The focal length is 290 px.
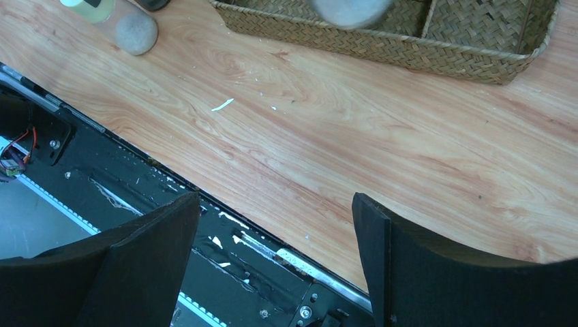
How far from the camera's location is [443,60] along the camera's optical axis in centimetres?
29.6

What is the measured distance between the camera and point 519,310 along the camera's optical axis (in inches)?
1.88

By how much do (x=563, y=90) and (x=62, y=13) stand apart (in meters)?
0.700

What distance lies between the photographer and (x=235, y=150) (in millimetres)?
379

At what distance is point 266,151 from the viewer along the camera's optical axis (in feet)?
1.211

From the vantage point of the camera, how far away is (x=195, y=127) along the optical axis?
397 millimetres

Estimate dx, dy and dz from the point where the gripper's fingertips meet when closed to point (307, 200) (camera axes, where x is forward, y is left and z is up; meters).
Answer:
(0.201, -0.031, -0.027)

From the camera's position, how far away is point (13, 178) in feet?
1.508

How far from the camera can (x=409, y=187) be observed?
32.5 cm

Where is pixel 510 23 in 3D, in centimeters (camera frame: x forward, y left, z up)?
(31.7, -24.5, 15.1)

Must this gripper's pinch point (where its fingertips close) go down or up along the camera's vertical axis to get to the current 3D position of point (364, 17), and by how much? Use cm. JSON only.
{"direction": "up", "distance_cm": 15.6}

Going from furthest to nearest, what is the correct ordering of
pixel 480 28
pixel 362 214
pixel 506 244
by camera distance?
pixel 480 28, pixel 506 244, pixel 362 214

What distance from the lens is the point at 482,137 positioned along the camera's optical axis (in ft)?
1.028

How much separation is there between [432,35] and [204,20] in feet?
0.984

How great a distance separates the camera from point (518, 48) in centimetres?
30.9

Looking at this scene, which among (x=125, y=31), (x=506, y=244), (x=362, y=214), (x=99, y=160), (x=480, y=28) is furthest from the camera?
(x=99, y=160)

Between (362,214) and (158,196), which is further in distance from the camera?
(158,196)

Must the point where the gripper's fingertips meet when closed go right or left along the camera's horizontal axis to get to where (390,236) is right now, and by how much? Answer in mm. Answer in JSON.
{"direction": "right", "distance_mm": 40}

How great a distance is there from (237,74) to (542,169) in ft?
1.191

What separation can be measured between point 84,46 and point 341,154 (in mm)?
437

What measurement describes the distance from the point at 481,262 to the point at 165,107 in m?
0.420

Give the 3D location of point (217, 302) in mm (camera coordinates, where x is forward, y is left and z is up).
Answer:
(359, 86, -173)

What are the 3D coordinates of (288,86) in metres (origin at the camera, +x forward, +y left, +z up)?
(0.371, -0.003, 0.095)

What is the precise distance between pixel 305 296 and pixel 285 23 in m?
0.311

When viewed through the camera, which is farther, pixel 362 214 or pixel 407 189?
pixel 407 189

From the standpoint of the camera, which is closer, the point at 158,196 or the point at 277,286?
the point at 277,286

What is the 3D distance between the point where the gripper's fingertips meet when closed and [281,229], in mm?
214
